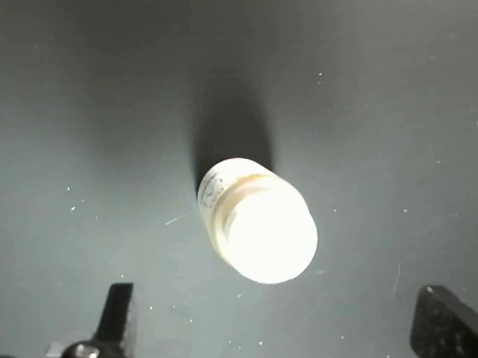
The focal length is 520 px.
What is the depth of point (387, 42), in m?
0.314
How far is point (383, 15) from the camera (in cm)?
31.0
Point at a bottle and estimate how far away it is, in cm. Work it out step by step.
Pixel: (261, 227)
Edge pixels: (223, 259), (287, 183)
Span in pixels = √((287 − 223)² + (259 − 183)²) = 99 px
True span ≈ 4.7 cm
Depth = focal length × true span / span in pixels = 520 × 4.7 / 99 = 24.7 cm
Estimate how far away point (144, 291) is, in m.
0.350
